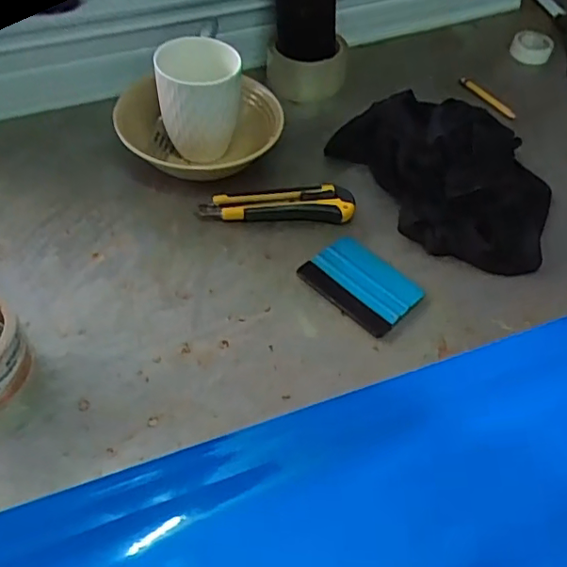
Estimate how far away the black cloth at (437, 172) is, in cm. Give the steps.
Opposite edges: (375, 102), (536, 269)
Physical span ≈ 24.3 cm
Span in pixels = √((536 − 375)² + (269 − 102)²) = 232 px
Focal length ≈ 580 px
Depth = focal length × physical span ÷ span in pixels = 580 × 24.3 ÷ 232 = 60.8 cm
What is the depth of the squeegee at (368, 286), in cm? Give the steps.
Opposite edges: (320, 250), (404, 316)
Physical span ≈ 9.7 cm
Span in pixels = √((404 − 320)² + (316 − 250)²) = 107 px
Depth = focal length × physical span ÷ span in pixels = 580 × 9.7 ÷ 107 = 52.6 cm
